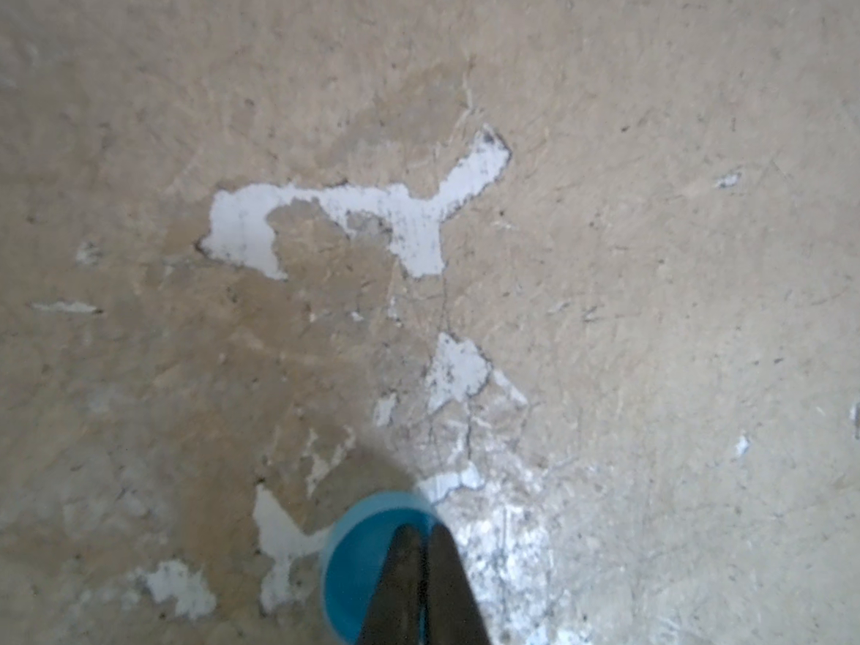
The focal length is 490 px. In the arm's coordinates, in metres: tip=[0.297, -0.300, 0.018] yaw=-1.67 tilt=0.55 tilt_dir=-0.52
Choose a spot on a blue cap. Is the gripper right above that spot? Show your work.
Blue cap: at (348, 580)
Going straight down, the gripper lands at: (418, 540)
Error right in the picture ≈ -0.015 m
Error up in the picture ≈ -0.001 m
Picture right, in the arm's axes = (cos(yaw), sin(yaw)) = (cos(-1.67), sin(-1.67)) = (-0.099, -0.995)
Picture up, in the arm's axes = (-sin(yaw), cos(yaw)) = (0.995, -0.099)
Move = error right * picture right + error up * picture up = -0.015 * (-0.099, -0.995) + (-0.001) * (0.995, -0.099) = (0.000, 0.015) m
Target = tip + move = (0.297, -0.300) + (0.000, 0.015) = (0.297, -0.285) m
Length of the move = sqrt(0.000^2 + 0.015^2) = 0.015 m
Lined up (within 0.02 m)? 0.015 < 0.02, so yes
